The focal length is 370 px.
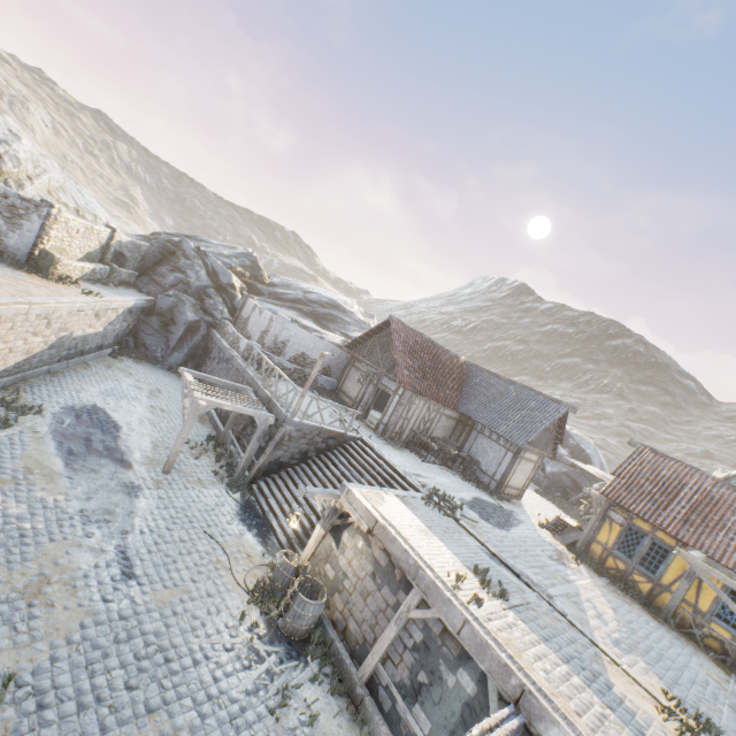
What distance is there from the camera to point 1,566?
7.58 meters

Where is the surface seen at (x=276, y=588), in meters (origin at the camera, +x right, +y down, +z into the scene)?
(-2.53, 6.10, 10.20)

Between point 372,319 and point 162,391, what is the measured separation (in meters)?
25.0

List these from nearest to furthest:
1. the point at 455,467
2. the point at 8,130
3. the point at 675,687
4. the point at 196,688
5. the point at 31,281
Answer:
the point at 196,688
the point at 675,687
the point at 31,281
the point at 455,467
the point at 8,130

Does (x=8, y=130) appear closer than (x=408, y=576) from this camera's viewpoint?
No

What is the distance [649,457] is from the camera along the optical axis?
17203 mm

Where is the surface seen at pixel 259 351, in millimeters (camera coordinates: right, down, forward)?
(-5569, -855, 18859)

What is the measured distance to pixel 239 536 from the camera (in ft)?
39.2

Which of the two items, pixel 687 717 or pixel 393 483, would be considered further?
pixel 393 483

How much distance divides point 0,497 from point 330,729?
31.0ft

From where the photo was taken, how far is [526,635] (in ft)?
27.3

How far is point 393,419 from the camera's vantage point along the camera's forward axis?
62.8 ft

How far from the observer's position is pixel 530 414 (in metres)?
20.1

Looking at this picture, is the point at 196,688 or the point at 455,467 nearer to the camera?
the point at 196,688

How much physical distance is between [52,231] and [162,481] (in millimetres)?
13491

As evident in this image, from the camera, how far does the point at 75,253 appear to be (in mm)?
19922

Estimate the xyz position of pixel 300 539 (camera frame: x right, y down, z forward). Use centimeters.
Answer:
(-230, 587, 1257)

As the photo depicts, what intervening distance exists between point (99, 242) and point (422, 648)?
25.6m

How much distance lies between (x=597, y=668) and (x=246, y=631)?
323 inches

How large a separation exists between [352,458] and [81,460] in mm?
9685

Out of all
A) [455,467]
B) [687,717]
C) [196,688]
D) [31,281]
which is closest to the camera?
[196,688]

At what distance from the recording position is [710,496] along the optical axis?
15.2 m

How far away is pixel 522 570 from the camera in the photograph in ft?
38.4
